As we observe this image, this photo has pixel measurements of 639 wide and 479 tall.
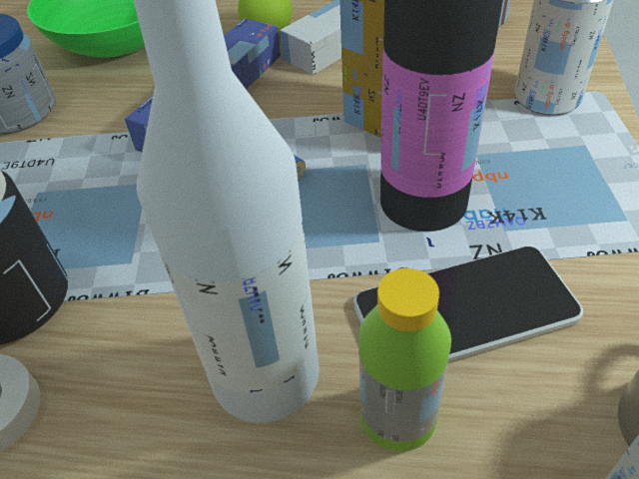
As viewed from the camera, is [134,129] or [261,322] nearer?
[261,322]

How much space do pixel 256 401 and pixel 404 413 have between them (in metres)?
0.095

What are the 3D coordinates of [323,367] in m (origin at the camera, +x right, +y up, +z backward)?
(0.003, -0.090, -0.426)

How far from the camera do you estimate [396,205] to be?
49.8 centimetres

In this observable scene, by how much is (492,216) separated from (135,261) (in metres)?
0.302

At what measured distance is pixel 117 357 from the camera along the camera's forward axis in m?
0.441

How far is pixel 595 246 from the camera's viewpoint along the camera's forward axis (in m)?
0.485

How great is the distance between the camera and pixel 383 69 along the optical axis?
0.430 m

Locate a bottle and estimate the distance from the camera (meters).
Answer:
(402, 361), 0.310 meters

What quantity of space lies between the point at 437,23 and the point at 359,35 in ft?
0.556

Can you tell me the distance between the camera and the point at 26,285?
42.9 centimetres

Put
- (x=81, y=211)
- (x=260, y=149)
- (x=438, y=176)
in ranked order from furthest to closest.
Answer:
(x=81, y=211) > (x=438, y=176) > (x=260, y=149)

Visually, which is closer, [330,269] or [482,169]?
[330,269]

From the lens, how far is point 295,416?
0.402 m

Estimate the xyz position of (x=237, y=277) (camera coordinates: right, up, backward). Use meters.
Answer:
(-0.039, -0.018, -0.289)

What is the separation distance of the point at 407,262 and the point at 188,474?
0.740ft

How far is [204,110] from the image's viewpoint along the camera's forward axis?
0.243 meters

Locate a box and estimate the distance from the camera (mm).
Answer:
[314, 39], 653 mm

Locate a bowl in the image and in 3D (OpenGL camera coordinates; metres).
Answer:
(89, 21), at (-0.293, 0.277, -0.771)

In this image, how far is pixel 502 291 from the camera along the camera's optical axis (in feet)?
1.476
